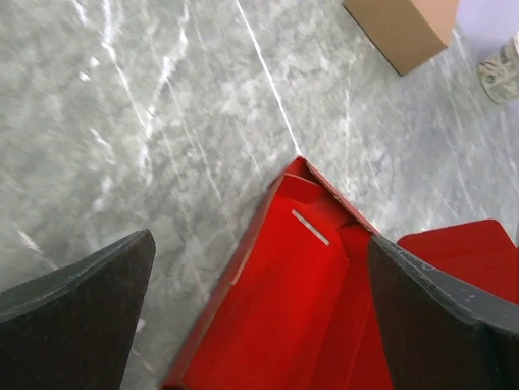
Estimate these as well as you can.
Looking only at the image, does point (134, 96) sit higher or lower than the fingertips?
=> higher
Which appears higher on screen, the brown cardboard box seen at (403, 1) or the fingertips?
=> the brown cardboard box seen at (403, 1)
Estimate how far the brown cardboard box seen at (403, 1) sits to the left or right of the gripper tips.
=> right by 11.5 centimetres
